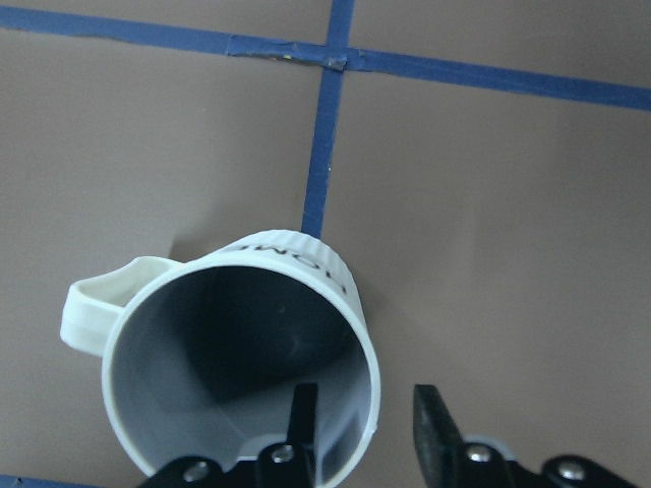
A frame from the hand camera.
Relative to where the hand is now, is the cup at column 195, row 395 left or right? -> left
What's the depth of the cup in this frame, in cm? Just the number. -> 18.3
